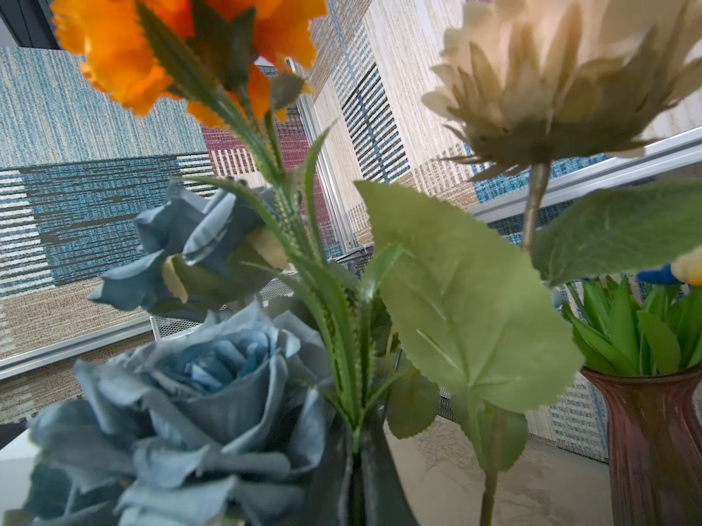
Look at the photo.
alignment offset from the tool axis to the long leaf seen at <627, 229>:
right: 0.09m, then up: 0.05m
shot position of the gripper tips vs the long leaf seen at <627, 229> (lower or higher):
lower
